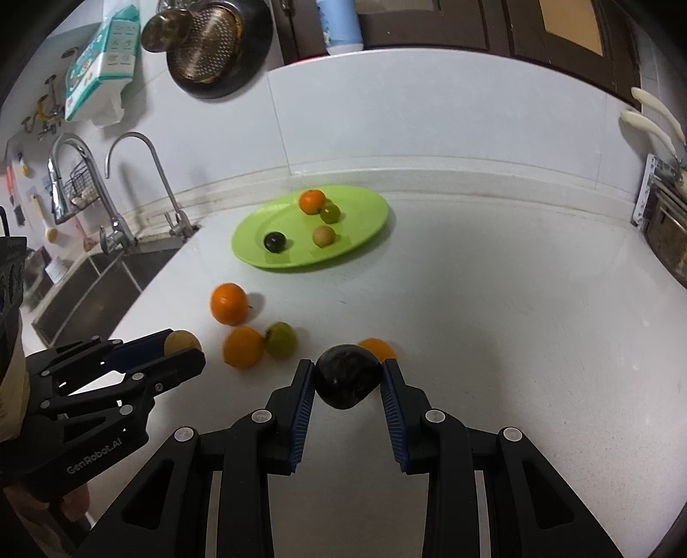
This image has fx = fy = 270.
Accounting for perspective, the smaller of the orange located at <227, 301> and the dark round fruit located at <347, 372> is the dark round fruit.
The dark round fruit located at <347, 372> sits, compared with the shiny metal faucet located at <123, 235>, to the right in the photo.
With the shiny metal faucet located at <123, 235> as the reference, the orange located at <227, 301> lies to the right in the picture.
